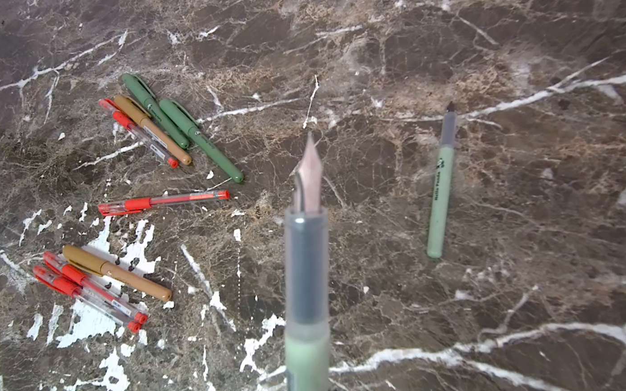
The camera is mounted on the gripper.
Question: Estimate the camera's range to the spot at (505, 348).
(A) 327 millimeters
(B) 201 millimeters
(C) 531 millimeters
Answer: (B)

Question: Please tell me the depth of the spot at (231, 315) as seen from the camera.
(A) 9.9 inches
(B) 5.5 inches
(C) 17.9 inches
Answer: (A)

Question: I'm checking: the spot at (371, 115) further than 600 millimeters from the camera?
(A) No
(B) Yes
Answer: (A)

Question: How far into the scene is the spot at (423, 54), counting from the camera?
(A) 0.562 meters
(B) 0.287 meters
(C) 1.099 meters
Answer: (B)

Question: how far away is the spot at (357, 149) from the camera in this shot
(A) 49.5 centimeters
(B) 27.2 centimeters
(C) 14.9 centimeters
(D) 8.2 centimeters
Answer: (B)

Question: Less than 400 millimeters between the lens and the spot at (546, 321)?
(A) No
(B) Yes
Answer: (B)

